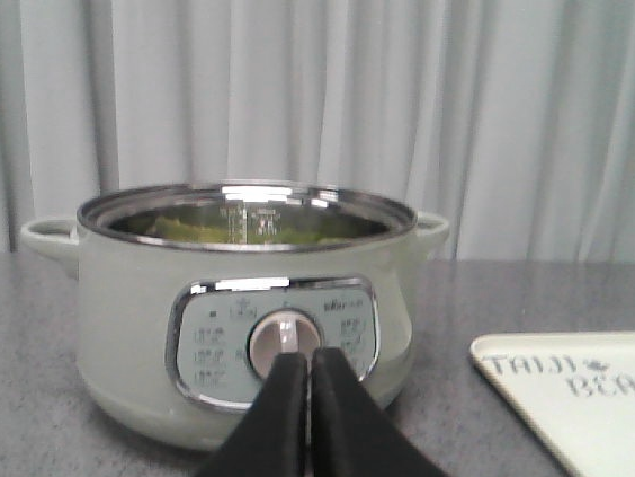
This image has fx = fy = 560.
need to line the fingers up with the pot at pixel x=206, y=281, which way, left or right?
left
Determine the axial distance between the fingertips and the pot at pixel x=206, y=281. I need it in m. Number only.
0.167
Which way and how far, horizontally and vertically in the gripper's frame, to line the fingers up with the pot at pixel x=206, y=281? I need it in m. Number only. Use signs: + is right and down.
(-0.049, 0.053)
